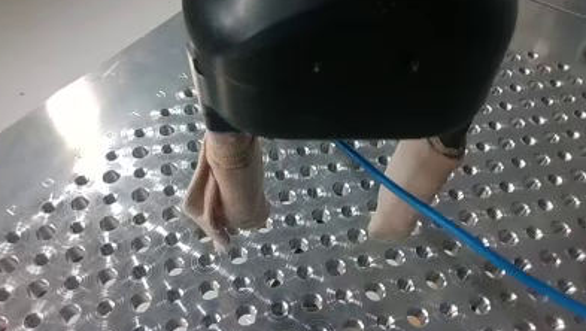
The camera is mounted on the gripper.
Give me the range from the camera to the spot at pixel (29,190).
227mm
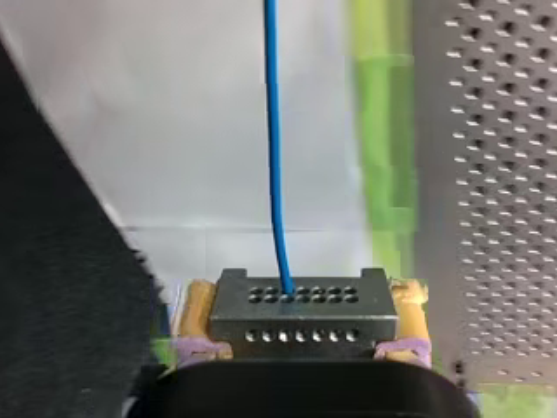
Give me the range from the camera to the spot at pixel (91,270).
538mm
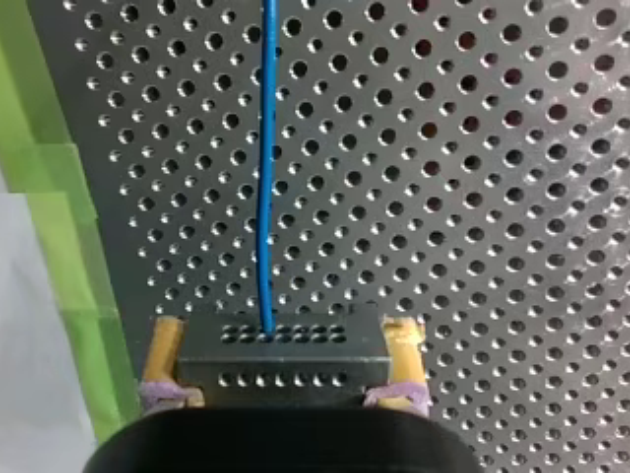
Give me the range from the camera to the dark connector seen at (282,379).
114mm
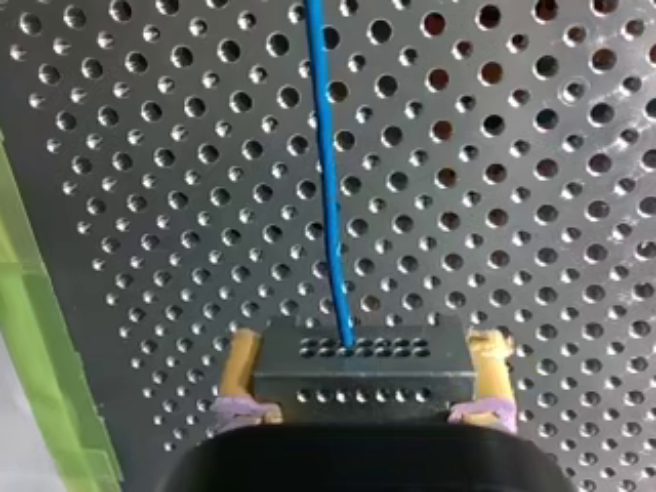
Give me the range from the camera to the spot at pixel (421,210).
264mm
